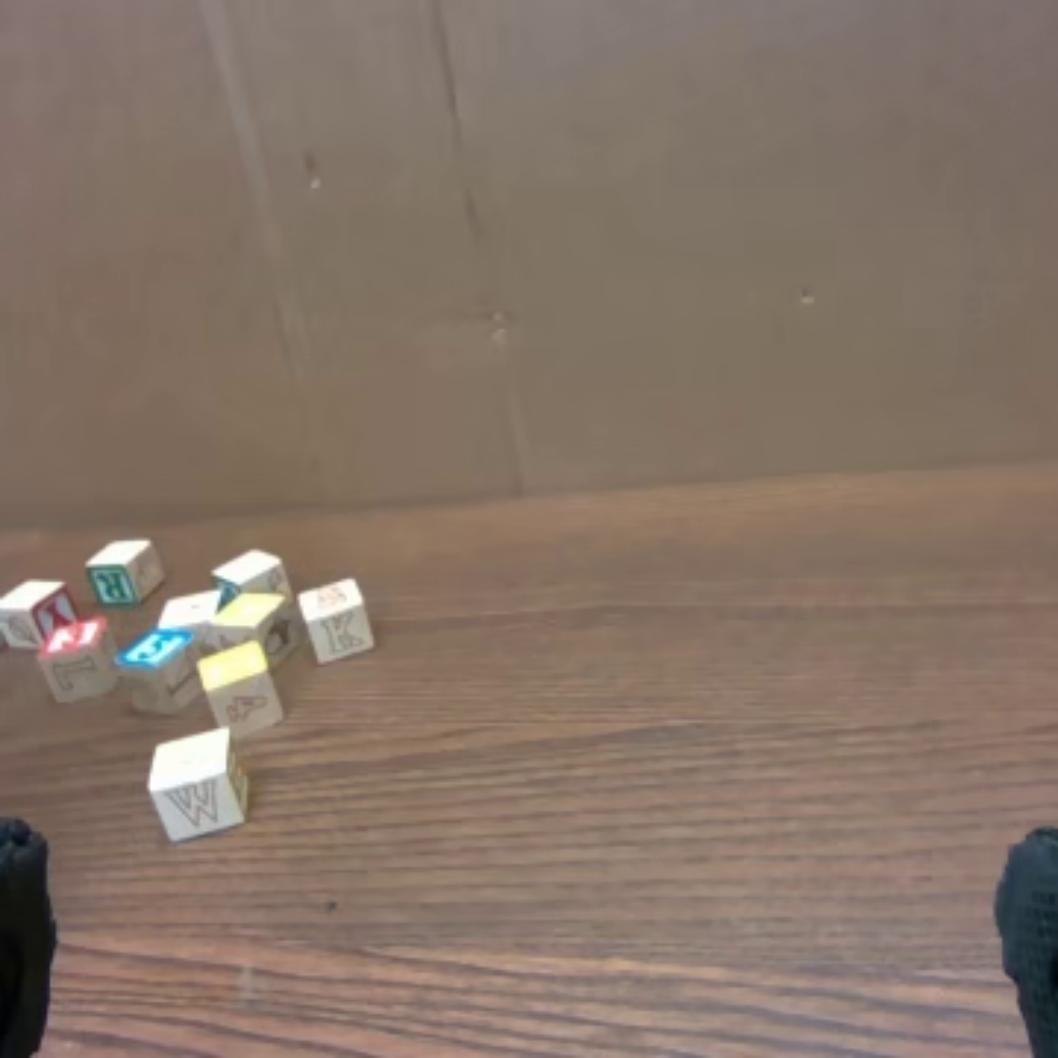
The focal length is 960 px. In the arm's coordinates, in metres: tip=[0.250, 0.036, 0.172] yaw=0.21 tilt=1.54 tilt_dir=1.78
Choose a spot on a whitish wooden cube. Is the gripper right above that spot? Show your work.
Whitish wooden cube: at (198, 780)
Where the gripper would land: below the image
Error right in the image ≈ -0.167 m
Error up in the image ≈ 0.225 m
Image right, in the arm's axes = (cos(yaw), sin(yaw)) = (cos(0.21), sin(0.21)) = (0.978, 0.208)
Image up, in the arm's axes = (-sin(yaw), cos(yaw)) = (-0.208, 0.978)
Move = error right × image right + error up × image up = -0.167 × (0.978, 0.208) + 0.225 × (-0.208, 0.978) = (-0.210, 0.185) m
New position = tip + move = (0.250, 0.036) + (-0.210, 0.185) = (0.040, 0.221) m
Length of the move = √((-0.210)² + 0.185²) = 0.280 m
Lined up (within 0.02 m)? 0.280 ≥ 0.02, so no
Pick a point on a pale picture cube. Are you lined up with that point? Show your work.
Pale picture cube: at (330, 603)
Where the gripper would land: below the image
Error right in the image ≈ -0.140 m
Error up in the image ≈ 0.355 m
Image right, in the arm's axes = (cos(yaw), sin(yaw)) = (cos(0.21), sin(0.21)) = (0.978, 0.208)
Image up, in the arm's axes = (-sin(yaw), cos(yaw)) = (-0.208, 0.978)
Move = error right × image right + error up × image up = -0.140 × (0.978, 0.208) + 0.355 × (-0.208, 0.978) = (-0.211, 0.318) m
New position = tip + move = (0.250, 0.036) + (-0.211, 0.318) = (0.039, 0.354) m
Length of the move = √((-0.211)² + 0.318²) = 0.382 m
Lined up (within 0.02 m)? 0.382 ≥ 0.02, so no
